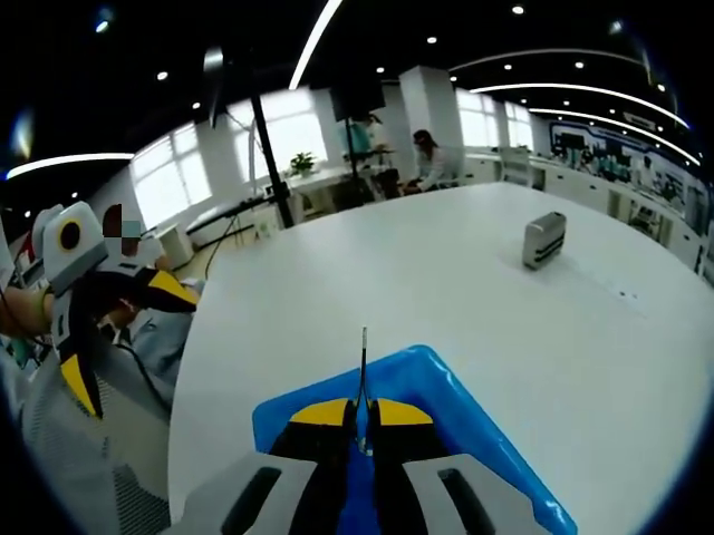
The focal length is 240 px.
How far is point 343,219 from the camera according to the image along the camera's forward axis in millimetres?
617

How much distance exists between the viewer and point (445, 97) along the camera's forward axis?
275.0 cm

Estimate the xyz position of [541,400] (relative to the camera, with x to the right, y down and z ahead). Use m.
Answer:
(0.147, 0.093, 0.131)

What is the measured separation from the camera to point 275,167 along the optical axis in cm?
71.8

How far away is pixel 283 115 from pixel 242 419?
4.342 metres

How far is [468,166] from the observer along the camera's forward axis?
271.9 cm

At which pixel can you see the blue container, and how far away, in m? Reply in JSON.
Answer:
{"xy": [446, 391], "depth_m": 0.124}

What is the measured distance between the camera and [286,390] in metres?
0.193

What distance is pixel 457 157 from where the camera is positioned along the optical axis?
2040 mm

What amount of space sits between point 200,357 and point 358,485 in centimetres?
24.6

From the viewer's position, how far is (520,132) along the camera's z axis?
4.140 metres

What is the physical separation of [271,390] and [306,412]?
5.32 inches

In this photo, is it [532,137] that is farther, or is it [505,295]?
[532,137]

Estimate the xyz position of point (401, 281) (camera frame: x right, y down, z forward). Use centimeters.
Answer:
(5.5, -0.6, 31.4)

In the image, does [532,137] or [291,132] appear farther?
[532,137]

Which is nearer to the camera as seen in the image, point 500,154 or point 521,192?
point 521,192

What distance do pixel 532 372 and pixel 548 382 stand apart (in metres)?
0.019

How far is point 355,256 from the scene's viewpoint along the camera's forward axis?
15.88 inches
